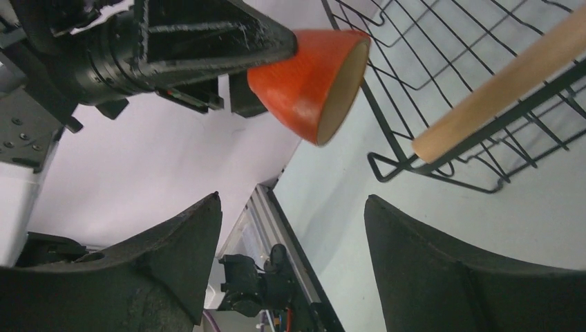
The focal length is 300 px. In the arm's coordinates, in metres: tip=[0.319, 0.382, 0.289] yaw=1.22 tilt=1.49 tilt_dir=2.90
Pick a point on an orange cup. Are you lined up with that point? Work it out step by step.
Orange cup: pixel (306, 86)
Going straight down, the gripper lands at: (518, 269)
Error right in the picture ≈ 0.030 m (measured parallel to the ground, though from here the point appears left of the landing spot)
Error up in the picture ≈ 0.047 m
Picture right, in the arm's axes = (cos(yaw), sin(yaw)) = (cos(1.22), sin(1.22)) = (0.344, 0.939)
Picture up, in the arm's axes = (-sin(yaw), cos(yaw)) = (-0.939, 0.344)
Move = error right · picture right + error up · picture up = 0.030 · (0.344, 0.939) + 0.047 · (-0.939, 0.344) = (-0.034, 0.044) m
Goal = tip + move = (0.319, 0.382) + (-0.034, 0.044) = (0.285, 0.426) m
Distance to move = √((-0.034)² + 0.044²) = 0.056 m
Lined up (within 0.02 m)? 0.056 ≥ 0.02, so no
